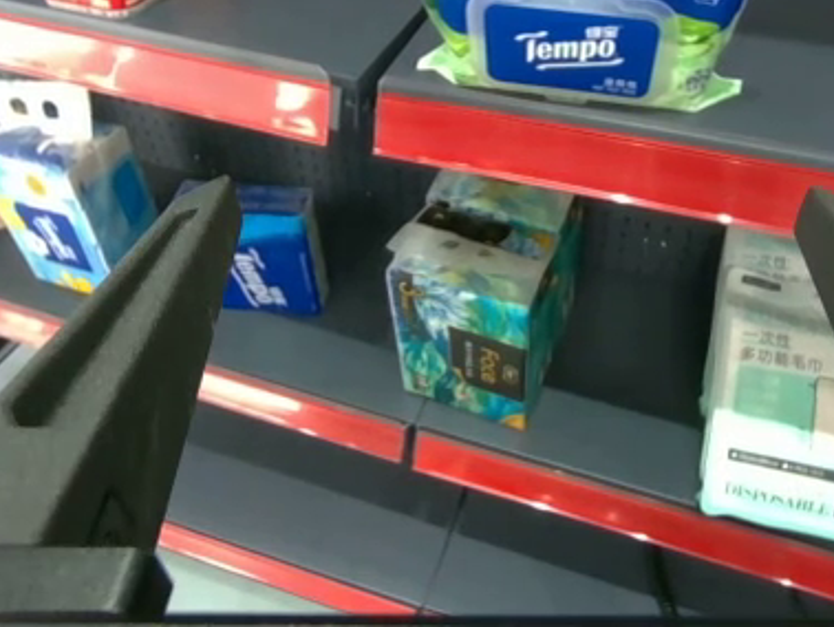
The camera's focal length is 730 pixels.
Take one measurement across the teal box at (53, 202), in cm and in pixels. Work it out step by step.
True size ≈ 15.3 cm
Edge pixels: (9, 227), (133, 159)
Apparent size = √((133 - 9)² + (227 - 159)²) = 141 px
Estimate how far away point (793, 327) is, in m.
0.663
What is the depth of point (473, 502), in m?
0.962
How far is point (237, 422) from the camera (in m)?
1.051
